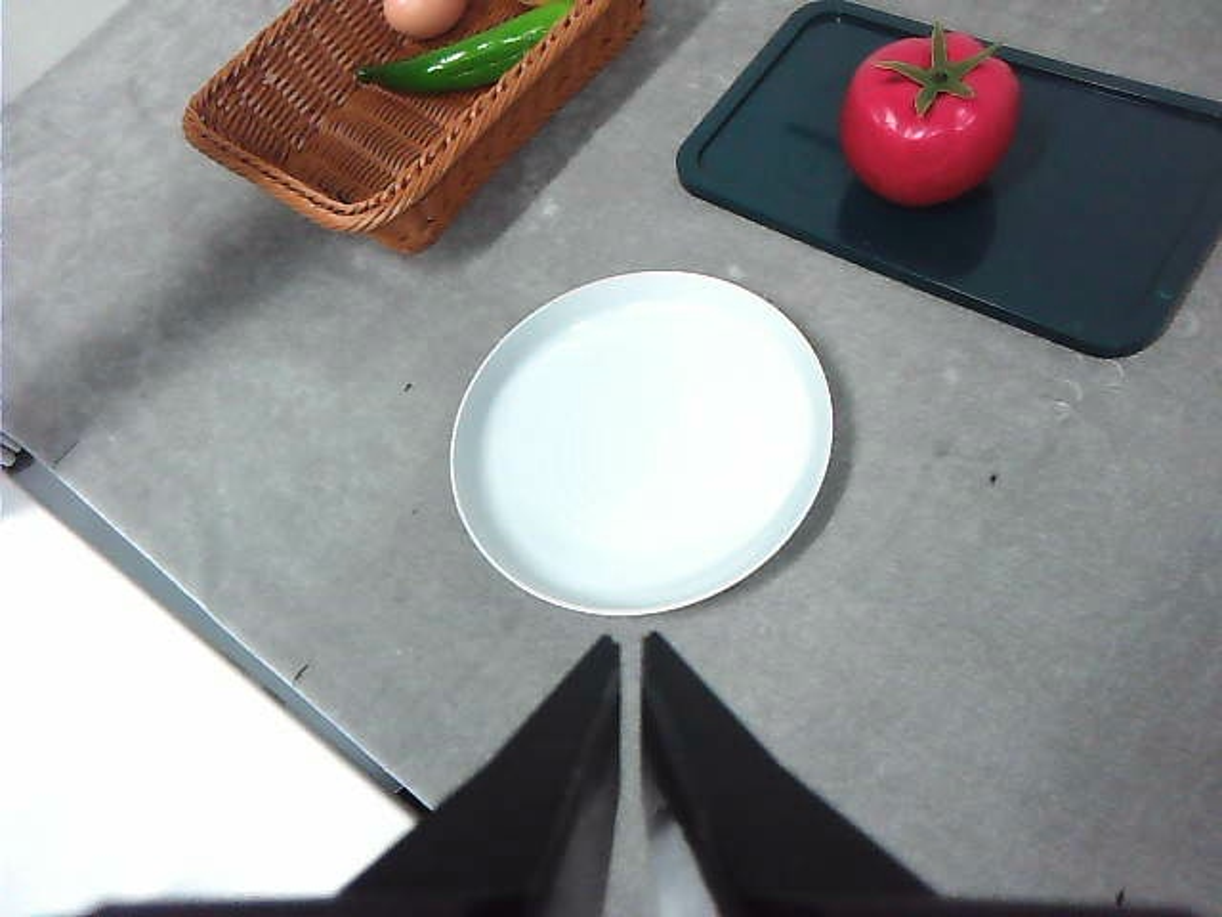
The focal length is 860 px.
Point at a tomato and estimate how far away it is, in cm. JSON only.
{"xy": [930, 104], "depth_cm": 39.5}
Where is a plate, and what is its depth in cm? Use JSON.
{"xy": [642, 440], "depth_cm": 42.2}
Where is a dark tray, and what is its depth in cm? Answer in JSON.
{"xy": [1079, 247], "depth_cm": 42.0}
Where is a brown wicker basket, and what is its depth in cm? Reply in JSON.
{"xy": [371, 161], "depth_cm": 55.1}
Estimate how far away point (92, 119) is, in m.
0.650
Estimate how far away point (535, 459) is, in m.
0.430
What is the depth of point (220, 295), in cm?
53.5
